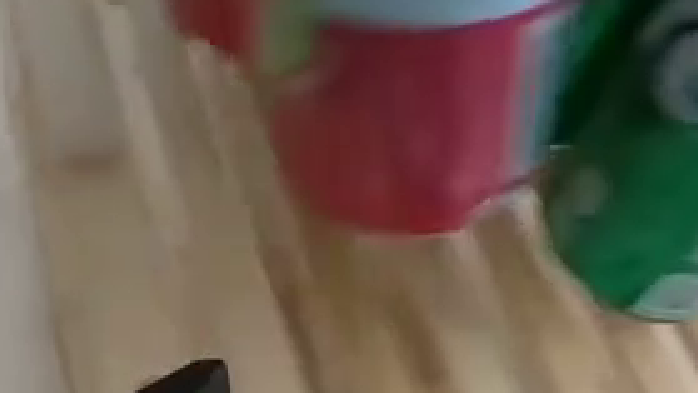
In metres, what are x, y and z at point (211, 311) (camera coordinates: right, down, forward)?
(-0.034, 0.029, 0.210)

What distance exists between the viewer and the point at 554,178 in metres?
0.234

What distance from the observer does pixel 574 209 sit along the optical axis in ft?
0.734

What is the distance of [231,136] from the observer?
0.807 ft

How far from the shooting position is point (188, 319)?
20.7 cm

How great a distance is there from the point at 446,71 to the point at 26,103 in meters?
0.356

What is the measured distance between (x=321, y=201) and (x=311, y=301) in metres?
0.048

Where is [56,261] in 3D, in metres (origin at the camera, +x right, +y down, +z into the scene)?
(-0.135, 0.031, 0.401)

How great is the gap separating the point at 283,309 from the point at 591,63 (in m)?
0.109

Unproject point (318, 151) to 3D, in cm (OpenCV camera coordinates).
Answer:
(-0.5, -0.9, 16.8)

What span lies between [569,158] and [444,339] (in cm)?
6.3

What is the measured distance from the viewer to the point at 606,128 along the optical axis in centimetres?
20.8

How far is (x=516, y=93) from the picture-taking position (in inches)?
6.19

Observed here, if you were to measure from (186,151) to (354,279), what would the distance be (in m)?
0.060

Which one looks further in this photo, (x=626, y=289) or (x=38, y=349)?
(x=38, y=349)

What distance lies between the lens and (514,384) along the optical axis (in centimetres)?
21.5

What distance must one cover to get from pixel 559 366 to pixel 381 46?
0.119 m

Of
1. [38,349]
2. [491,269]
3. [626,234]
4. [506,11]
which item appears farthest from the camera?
[38,349]

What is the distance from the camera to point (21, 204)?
1.362 ft

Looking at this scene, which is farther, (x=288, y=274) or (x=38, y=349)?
(x=38, y=349)

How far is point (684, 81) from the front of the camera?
0.175 metres

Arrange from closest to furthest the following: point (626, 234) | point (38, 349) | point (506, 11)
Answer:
point (506, 11)
point (626, 234)
point (38, 349)

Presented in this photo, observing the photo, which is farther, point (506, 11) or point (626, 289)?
point (626, 289)
